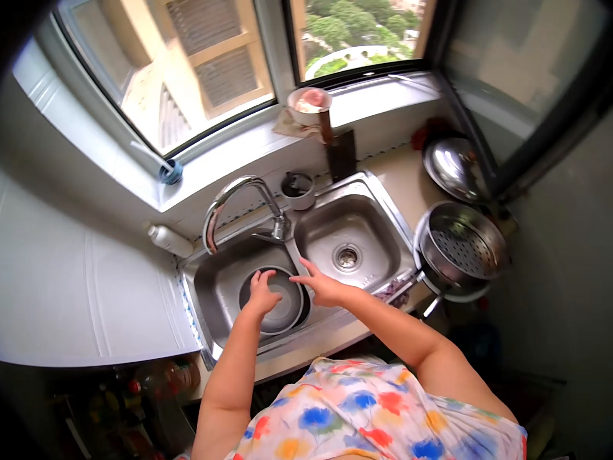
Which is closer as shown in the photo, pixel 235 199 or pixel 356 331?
pixel 356 331

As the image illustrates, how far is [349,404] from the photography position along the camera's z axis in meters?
0.250

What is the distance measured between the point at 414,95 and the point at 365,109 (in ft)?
0.670

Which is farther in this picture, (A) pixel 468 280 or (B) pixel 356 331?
(B) pixel 356 331

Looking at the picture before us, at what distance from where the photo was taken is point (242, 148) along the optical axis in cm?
63.6

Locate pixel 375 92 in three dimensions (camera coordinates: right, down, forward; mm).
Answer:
(220, -468, 674)

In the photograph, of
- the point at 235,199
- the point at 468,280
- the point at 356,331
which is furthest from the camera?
the point at 235,199

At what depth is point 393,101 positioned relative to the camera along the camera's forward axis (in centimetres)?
63.6

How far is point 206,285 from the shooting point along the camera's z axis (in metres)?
0.899

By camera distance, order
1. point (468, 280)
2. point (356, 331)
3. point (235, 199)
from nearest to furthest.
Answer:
point (468, 280)
point (356, 331)
point (235, 199)

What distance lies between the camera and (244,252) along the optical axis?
919 millimetres

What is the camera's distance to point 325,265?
0.853 m

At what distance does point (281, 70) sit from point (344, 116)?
9.22 inches

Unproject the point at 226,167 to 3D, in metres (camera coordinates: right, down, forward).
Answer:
(-0.228, -0.174, 0.620)

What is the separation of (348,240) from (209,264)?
0.587m

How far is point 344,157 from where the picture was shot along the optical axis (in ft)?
2.439

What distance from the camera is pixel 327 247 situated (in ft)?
2.881

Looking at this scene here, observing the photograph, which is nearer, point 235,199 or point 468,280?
point 468,280

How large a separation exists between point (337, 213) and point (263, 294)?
0.373 meters

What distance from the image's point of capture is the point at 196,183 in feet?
2.032

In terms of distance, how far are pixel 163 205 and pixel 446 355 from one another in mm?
783

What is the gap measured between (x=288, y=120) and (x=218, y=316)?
0.760 m

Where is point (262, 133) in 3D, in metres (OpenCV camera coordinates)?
(-0.131, -0.280, 0.640)
